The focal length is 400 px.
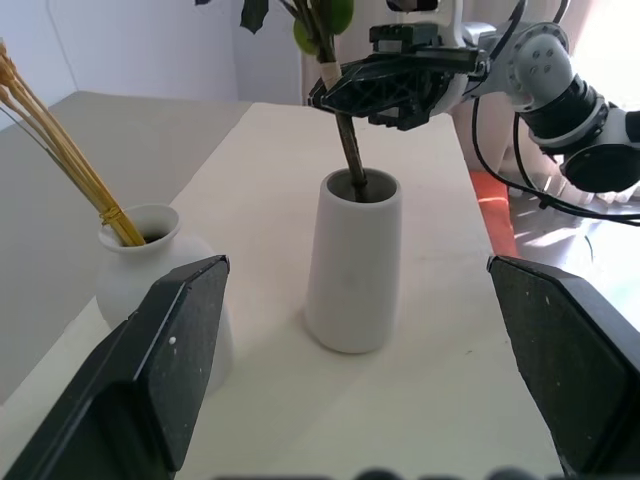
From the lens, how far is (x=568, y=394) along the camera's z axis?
7.0cm

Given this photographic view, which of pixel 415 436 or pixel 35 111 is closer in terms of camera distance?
pixel 35 111

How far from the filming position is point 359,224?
23.6 centimetres

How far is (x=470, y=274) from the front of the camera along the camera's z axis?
37.3 cm

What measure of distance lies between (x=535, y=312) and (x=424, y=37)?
8.29 inches

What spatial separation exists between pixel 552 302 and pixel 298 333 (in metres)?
0.257

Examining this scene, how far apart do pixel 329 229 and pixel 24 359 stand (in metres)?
0.255

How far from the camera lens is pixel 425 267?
1.265 ft

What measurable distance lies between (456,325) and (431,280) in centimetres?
5.6

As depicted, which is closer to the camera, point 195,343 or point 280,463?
point 195,343

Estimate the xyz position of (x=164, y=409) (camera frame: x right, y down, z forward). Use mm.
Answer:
(-25, 27, 63)

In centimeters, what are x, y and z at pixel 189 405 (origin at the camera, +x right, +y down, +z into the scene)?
(-2.4, 3.0, 7.2)

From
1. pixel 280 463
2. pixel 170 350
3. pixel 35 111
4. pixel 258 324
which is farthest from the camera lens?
pixel 258 324

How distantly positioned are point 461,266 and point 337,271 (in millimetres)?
175

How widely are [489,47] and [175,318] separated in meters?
0.325

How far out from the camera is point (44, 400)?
0.267m

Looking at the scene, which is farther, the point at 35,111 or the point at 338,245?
the point at 338,245

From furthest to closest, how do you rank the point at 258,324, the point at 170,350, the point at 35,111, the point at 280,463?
the point at 258,324 → the point at 280,463 → the point at 35,111 → the point at 170,350

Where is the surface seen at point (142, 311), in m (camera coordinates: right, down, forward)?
(-0.031, 0.013, 0.069)

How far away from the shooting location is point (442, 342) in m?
0.312

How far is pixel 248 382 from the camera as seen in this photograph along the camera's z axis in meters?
0.283

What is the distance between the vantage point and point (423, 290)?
357mm

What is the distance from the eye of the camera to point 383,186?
10.21 inches
